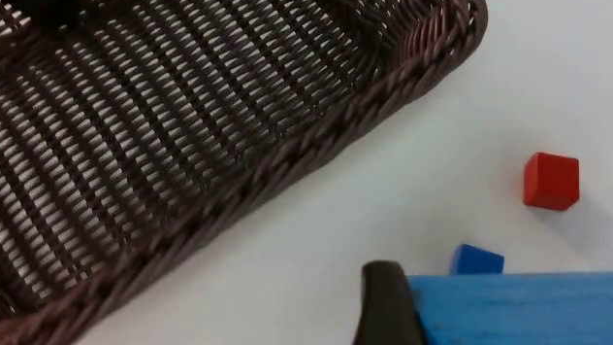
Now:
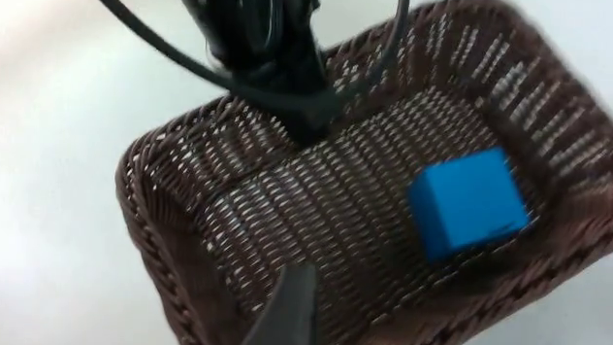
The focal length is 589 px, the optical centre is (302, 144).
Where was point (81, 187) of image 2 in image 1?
out of view
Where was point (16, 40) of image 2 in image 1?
out of view
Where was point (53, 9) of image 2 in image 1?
out of view
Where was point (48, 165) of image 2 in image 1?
out of view
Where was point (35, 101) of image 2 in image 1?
out of view
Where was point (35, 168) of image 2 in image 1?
out of view
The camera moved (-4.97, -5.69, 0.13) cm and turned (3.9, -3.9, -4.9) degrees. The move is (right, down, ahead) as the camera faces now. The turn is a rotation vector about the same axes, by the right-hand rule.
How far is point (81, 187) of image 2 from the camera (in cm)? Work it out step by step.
Match in image 1: out of view, so can't triangulate
Depth ≈ 46.4 cm
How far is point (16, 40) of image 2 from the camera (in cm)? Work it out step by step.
Match in image 1: out of view, so can't triangulate
Depth ≈ 53.5 cm
